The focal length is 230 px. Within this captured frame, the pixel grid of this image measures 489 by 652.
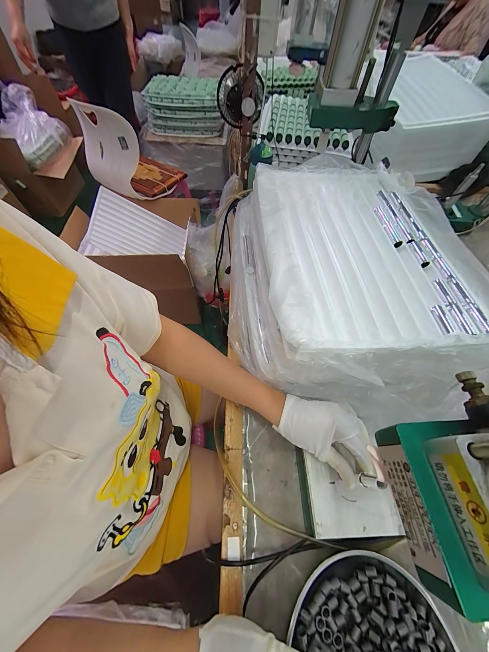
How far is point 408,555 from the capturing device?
324 mm

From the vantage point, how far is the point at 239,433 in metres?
0.376

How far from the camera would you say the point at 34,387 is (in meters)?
0.160

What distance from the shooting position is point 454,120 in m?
0.645

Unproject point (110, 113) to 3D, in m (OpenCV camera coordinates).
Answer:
(-0.490, -0.775, 0.838)

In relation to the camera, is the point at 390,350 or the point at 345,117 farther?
the point at 345,117

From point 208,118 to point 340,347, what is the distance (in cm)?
171.1

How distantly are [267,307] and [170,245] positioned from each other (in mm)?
876

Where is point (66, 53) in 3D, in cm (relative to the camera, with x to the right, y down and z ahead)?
(-98.8, -151.5, 127.6)

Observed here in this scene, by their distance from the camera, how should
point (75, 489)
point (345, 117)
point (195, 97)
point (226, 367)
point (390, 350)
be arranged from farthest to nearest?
point (195, 97) → point (345, 117) → point (226, 367) → point (390, 350) → point (75, 489)

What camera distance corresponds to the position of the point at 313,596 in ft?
0.946

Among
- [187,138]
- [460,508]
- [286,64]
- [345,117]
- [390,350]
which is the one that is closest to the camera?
[460,508]

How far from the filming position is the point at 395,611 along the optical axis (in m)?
0.274

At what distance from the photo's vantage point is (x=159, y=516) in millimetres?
369

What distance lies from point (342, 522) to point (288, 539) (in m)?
0.081

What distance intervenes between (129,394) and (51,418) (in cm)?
7.5

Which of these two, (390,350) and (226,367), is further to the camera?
(226,367)

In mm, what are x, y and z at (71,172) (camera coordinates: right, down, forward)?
(-1369, -1211, 1818)

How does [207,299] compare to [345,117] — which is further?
[207,299]

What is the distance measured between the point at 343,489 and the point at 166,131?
1.926 meters

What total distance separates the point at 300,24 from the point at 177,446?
1492 millimetres

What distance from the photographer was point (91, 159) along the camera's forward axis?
3.279ft

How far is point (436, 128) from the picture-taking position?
0.662m
